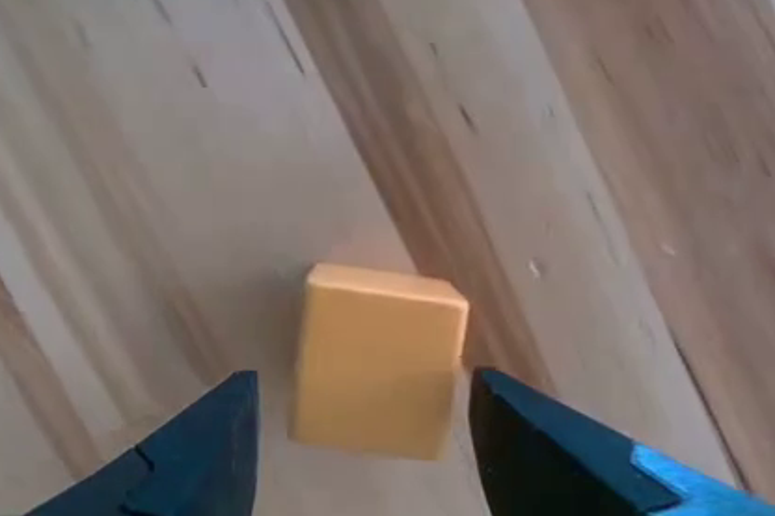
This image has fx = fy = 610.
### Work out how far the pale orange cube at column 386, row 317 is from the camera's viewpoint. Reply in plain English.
The camera is 11cm from the pale orange cube at column 386, row 317.

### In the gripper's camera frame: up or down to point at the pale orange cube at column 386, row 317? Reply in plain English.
Up, in its own frame.

